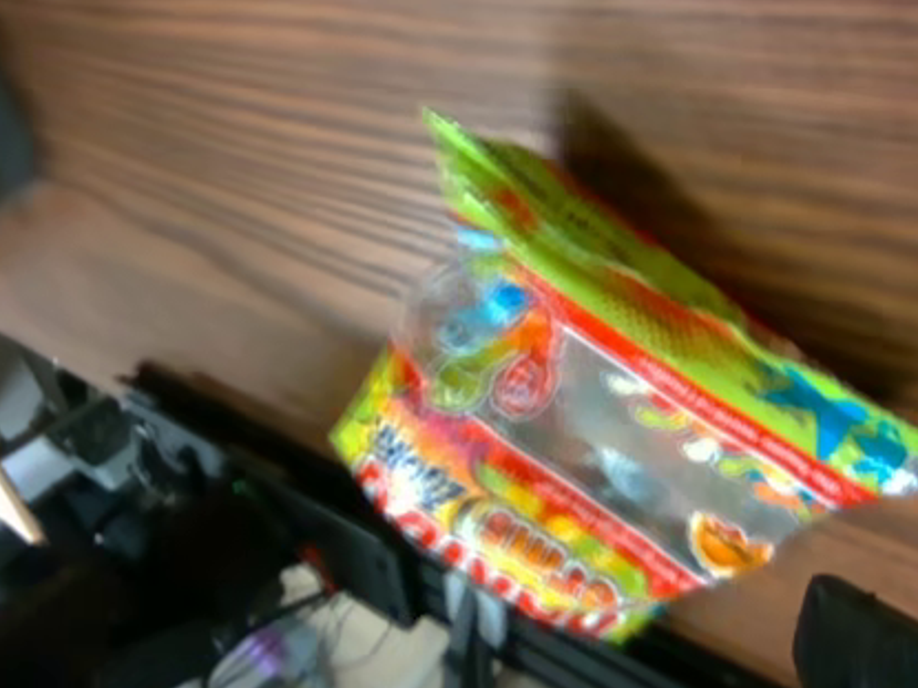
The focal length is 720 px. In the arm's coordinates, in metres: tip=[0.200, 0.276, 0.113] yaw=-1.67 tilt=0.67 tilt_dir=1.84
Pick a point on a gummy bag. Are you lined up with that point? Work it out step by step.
Gummy bag: at (593, 436)
Where the gripper would land if it went straight down: (754, 244)
Error right in the picture ≈ -0.022 m
Error up in the picture ≈ -0.059 m
Picture right, in the arm's axes = (cos(yaw), sin(yaw)) = (cos(-1.67), sin(-1.67)) = (-0.099, -0.995)
Picture up, in the arm's axes = (-sin(yaw), cos(yaw)) = (0.995, -0.099)
Move = error right × picture right + error up × picture up = -0.022 × (-0.099, -0.995) + (-0.059) × (0.995, -0.099) = (-0.057, 0.028) m
Goal = tip + move = (0.200, 0.276) + (-0.057, 0.028) = (0.143, 0.304) m
Distance to move = √((-0.057)² + 0.028²) = 0.064 m
Lined up (within 0.02 m)? 0.064 ≥ 0.02, so no
